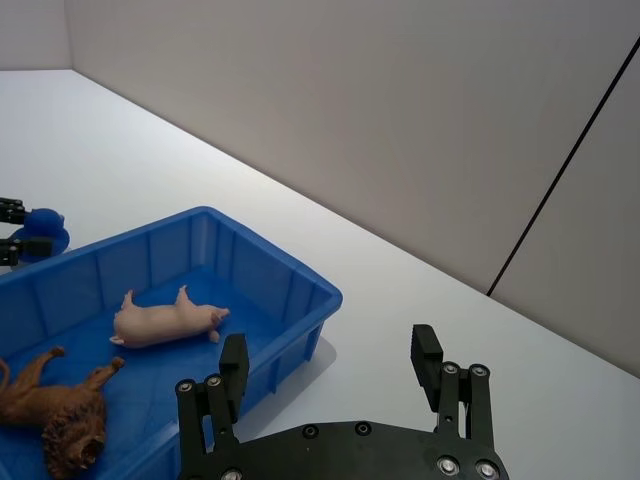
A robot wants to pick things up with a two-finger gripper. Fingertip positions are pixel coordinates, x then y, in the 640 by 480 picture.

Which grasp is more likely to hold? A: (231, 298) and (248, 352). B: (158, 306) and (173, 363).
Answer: B

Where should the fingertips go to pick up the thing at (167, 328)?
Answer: [[172, 300], [174, 354]]

